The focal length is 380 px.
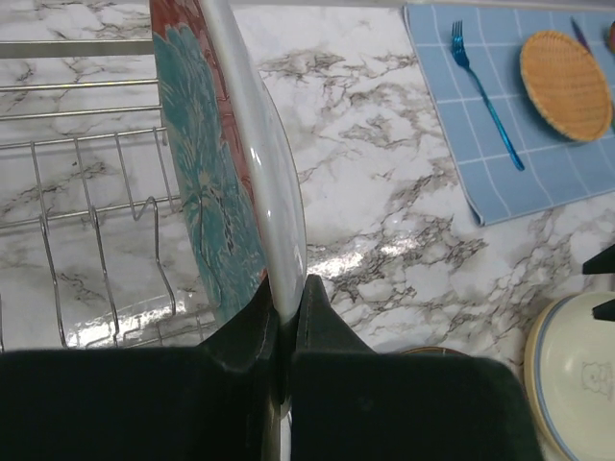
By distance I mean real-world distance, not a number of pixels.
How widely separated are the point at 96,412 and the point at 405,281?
38.9 centimetres

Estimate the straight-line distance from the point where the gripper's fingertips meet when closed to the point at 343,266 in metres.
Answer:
0.234

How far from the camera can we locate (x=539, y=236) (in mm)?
485

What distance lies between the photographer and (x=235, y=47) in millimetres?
96

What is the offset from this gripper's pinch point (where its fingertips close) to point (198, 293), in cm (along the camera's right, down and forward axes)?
(-9.0, 3.2, 17.7)

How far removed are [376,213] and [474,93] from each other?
242 mm

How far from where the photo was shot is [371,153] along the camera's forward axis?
42.3cm

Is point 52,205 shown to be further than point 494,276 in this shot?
No

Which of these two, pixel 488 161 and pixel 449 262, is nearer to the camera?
pixel 449 262

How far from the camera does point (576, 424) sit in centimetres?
40.9

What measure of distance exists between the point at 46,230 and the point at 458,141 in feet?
1.474

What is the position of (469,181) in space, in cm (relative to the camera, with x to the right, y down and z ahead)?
(19.6, -6.7, 46.2)

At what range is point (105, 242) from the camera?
310 millimetres

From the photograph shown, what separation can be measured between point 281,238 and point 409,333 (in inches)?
12.88

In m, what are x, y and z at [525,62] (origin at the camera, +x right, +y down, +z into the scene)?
(0.304, -0.243, 0.526)

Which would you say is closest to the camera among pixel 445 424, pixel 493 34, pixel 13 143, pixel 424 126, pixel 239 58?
pixel 445 424

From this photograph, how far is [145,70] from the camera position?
35.4cm

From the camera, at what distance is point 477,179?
1.533 ft

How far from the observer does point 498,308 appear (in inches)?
17.13

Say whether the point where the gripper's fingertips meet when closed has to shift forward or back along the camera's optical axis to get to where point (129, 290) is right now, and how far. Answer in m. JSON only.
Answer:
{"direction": "forward", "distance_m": 0.159}

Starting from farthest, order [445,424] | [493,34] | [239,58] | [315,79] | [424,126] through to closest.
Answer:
[493,34], [424,126], [315,79], [239,58], [445,424]

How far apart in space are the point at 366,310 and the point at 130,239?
229 millimetres

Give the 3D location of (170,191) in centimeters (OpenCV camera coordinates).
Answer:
(-12.5, -3.9, 33.7)

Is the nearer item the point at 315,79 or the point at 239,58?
the point at 239,58

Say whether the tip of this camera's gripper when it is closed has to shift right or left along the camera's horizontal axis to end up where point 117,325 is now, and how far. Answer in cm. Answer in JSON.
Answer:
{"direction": "left", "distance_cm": 14.8}

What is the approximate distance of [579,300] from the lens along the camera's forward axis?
16.91 inches

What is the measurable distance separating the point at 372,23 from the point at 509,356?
1.424ft
